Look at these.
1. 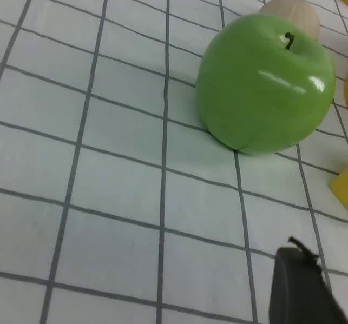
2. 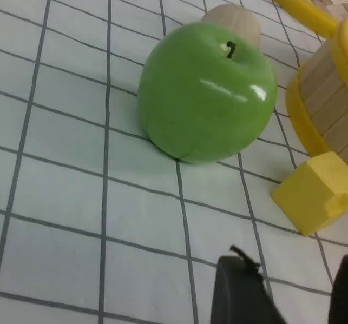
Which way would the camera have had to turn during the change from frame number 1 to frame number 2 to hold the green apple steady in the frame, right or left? left
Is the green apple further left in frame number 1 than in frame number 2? no
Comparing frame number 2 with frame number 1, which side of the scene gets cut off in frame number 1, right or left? right
